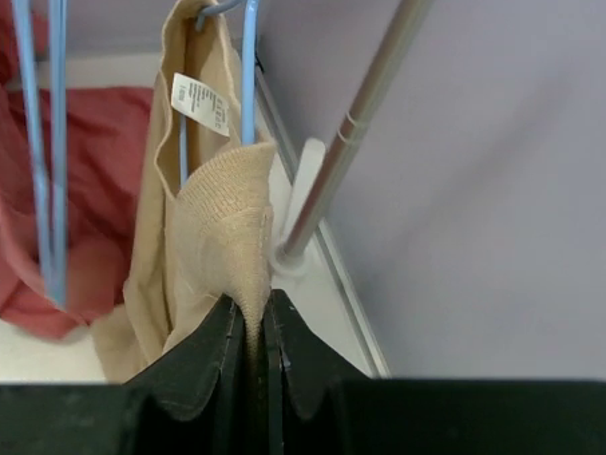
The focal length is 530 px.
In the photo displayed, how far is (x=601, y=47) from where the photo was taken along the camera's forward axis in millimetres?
371

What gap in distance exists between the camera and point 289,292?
63.3 centimetres

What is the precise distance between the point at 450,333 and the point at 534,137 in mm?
227

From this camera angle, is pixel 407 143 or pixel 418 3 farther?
pixel 407 143

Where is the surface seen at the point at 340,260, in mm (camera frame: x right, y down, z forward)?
(48, 43, 704)

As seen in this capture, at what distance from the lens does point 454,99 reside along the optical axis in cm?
49.8

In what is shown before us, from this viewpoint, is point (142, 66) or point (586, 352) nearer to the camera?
point (586, 352)

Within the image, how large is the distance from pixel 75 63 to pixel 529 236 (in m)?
0.606

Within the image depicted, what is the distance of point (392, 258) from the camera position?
0.630 m

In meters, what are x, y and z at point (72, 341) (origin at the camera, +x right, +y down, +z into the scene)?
(-0.240, 0.119, 0.529)

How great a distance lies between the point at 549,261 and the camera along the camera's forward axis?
441 mm

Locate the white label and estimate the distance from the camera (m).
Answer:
(194, 98), 0.202 m

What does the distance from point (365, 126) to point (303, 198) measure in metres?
0.265

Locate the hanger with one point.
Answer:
(252, 40)

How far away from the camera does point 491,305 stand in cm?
50.5

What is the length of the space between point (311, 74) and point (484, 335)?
15.88 inches

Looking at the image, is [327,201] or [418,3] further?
[327,201]

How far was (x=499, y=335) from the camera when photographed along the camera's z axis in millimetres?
503

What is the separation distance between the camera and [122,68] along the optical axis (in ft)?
2.364
